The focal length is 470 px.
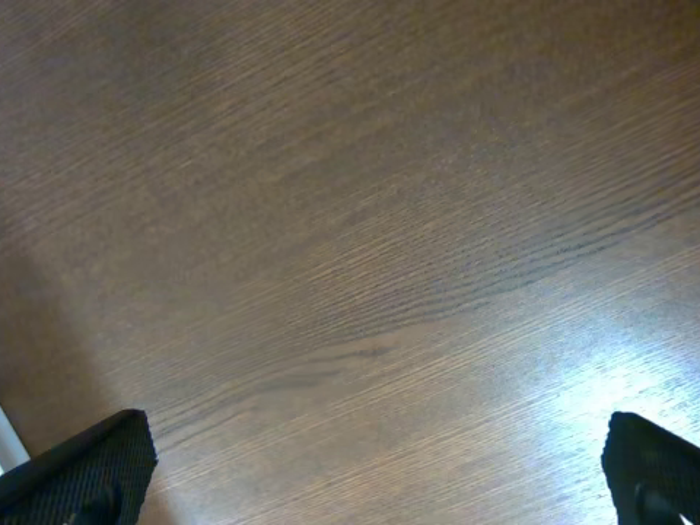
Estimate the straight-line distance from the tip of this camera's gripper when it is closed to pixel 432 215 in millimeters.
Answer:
222

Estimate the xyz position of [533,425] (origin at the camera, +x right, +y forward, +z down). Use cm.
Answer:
(12.5, 31.6, 11.1)

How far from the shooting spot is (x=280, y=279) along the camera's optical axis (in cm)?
31.7

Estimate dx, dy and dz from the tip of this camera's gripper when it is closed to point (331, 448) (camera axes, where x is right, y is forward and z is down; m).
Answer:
(-0.017, 0.237, 0.095)

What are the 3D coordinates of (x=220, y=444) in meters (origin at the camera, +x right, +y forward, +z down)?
(-0.090, 0.339, 0.128)

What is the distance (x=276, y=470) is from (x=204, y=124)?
24.1 cm

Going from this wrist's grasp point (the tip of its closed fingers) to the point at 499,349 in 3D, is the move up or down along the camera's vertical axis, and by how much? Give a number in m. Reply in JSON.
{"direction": "down", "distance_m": 0.023}

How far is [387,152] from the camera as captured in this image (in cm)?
29.8

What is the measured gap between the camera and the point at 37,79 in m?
0.312

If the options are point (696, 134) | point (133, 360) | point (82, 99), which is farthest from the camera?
point (133, 360)

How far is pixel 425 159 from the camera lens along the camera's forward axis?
0.296 meters

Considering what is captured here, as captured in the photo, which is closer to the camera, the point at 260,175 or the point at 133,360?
the point at 260,175

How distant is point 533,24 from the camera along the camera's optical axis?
278mm

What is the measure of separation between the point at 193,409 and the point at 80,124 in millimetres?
204

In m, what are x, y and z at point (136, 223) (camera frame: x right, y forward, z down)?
(-0.141, 0.320, -0.026)

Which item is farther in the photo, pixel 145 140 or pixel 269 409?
pixel 269 409

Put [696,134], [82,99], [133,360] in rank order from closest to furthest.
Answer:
1. [696,134]
2. [82,99]
3. [133,360]

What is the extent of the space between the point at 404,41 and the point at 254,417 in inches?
10.53

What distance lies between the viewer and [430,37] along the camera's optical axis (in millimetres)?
285

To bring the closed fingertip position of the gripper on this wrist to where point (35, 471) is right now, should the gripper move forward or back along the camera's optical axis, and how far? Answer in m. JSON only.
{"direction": "back", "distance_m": 0.026}

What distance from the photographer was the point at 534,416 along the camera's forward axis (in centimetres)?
31.5

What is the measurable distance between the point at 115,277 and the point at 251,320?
0.096m

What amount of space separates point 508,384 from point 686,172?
0.175 metres

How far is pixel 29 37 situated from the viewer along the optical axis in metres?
0.308

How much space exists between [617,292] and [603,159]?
0.282 feet

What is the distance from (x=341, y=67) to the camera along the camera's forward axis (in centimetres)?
29.3

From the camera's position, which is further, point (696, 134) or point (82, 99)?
point (82, 99)
